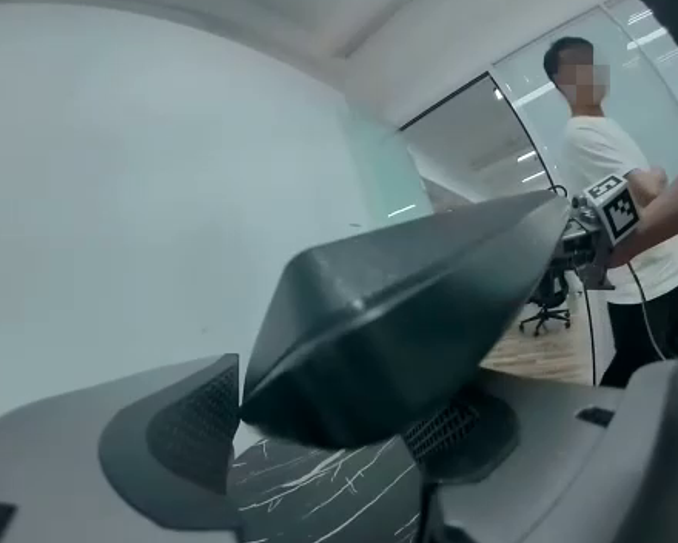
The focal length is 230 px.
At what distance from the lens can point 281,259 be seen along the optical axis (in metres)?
0.820

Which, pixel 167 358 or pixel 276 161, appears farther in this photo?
pixel 276 161

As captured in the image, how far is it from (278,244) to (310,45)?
2182 millimetres

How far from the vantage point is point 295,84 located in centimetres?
111.0

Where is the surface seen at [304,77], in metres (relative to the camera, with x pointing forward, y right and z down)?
(1.186, -0.205, -1.238)

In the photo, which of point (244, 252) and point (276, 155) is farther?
point (276, 155)

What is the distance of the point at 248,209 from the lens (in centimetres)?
76.7

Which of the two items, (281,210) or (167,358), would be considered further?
(281,210)

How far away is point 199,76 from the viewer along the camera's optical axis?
2.229ft

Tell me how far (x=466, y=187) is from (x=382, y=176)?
10.543 feet

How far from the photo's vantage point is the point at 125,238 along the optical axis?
47.2 centimetres

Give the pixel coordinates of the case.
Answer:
(399,318)

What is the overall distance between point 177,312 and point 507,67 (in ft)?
7.858

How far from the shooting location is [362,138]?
4.731 feet

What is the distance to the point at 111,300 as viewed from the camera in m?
0.430

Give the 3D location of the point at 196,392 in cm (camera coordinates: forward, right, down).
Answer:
(5.6, -3.9, 3.5)

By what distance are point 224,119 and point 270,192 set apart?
364 mm

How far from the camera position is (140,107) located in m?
0.509
